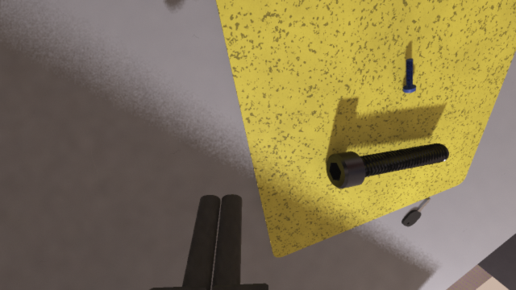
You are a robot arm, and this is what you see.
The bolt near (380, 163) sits fifteen centimetres from the gripper's fingertips.
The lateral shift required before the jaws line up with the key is twenty-three centimetres right.
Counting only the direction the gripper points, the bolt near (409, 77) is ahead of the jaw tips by ten centimetres.
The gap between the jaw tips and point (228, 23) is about ten centimetres.
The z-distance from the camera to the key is thirty centimetres.
